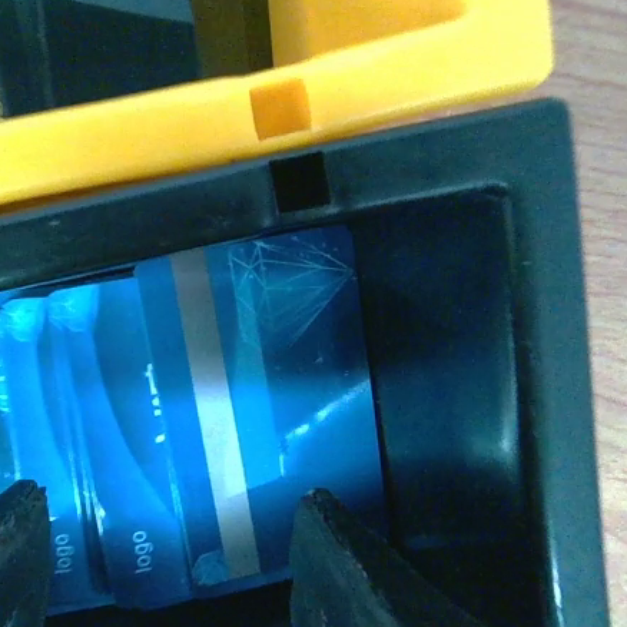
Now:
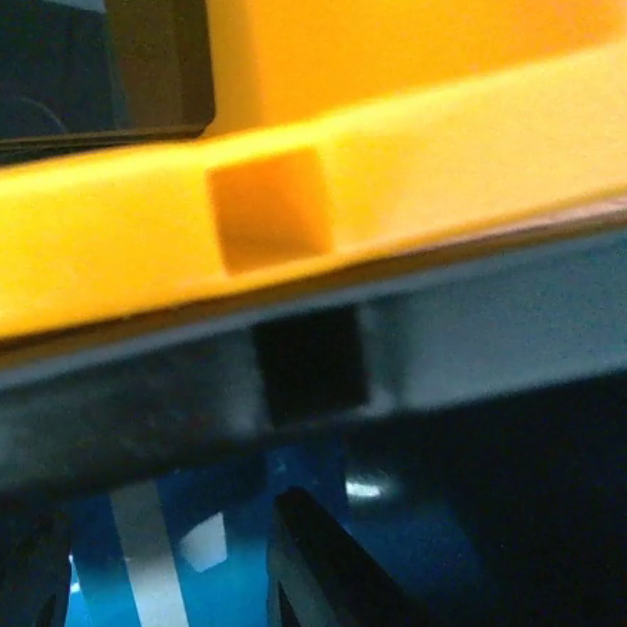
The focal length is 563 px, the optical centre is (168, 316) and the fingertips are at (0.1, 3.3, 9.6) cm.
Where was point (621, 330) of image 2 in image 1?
[479, 169]
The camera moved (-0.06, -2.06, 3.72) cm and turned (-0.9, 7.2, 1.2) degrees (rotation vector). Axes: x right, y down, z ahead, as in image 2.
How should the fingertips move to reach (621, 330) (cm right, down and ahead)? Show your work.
In image 1: (479, 169)
Lens distortion: small
Without the rotation = (479, 169) rotated by (0.9, -7.2, -1.2) degrees = (390, 163)
Shift in x = 390 - 621 = -231 px
Pixels from centre = 390 - 168 = 222 px
Depth = (focal length · move right - pixels from centre · move ahead) / shift = (563 · (-0.06) - 222 · 3.72) / (-231) = (-33.78 - 825.84) / (-231) = -859.62 / (-231) = 3.7 cm
Right of the camera = (x - centre x) · depth / focal length = (621 - 168) · 3.7 / 563 = 3.0 cm
Down from the camera = (y - centre y) · depth / focal length = (330 - 316) · 3.7 / 563 = 0.1 cm
Offset = (right, down, depth) - fingertips = (3.0, 0.1, 3.7) - (0.1, 3.3, 9.6) = (2.9, -3.2, -5.9) cm
Between the fingers? no
